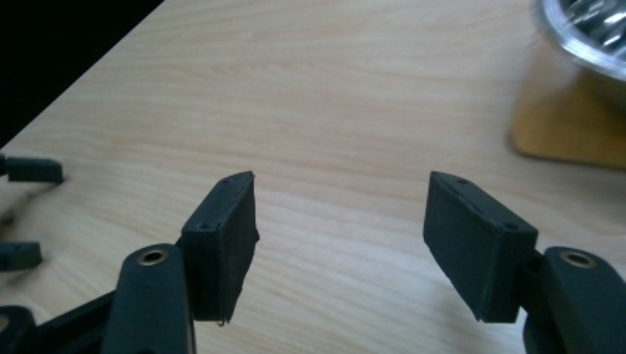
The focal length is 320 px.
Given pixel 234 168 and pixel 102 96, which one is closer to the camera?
pixel 234 168

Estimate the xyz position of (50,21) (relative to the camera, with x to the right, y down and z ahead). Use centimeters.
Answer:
(-66.1, -39.3, 80.7)

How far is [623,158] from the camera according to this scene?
0.132m

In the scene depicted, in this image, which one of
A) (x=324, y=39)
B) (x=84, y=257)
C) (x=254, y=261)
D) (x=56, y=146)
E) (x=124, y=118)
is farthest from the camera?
(x=56, y=146)

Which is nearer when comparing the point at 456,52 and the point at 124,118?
the point at 456,52

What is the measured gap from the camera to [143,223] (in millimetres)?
224

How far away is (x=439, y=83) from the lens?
20.0 cm

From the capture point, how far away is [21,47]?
2.480 feet

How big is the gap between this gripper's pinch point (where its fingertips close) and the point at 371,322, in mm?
60

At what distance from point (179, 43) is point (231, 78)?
16.9 cm

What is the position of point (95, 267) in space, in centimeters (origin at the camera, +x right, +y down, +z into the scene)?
(-14.7, 6.2, 21.6)

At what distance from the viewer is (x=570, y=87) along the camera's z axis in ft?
0.526

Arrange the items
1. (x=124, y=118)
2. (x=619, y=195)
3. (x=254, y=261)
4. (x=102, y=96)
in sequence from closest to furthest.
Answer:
(x=619, y=195)
(x=254, y=261)
(x=124, y=118)
(x=102, y=96)

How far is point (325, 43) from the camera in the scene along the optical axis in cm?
27.9

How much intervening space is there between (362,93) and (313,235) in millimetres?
108

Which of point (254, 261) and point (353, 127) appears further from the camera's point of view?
point (353, 127)

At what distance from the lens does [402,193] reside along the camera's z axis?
0.163m

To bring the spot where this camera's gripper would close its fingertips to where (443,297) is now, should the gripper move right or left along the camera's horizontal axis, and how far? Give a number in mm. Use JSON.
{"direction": "right", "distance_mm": 44}

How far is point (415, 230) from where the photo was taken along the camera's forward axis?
15.0 cm

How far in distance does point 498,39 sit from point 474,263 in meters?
0.186

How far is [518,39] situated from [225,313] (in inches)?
8.88

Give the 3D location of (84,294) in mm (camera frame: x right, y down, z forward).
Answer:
(-146, 76, 205)

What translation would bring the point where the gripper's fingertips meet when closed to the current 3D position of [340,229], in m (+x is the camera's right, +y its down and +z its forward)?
(0.005, 0.021, 0.053)

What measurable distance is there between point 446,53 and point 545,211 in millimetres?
126

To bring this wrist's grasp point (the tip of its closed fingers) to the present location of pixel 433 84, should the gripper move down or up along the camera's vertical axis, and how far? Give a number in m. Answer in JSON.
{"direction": "up", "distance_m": 0.064}

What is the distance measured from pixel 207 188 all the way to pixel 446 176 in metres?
0.169

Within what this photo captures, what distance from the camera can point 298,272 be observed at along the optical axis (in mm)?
159
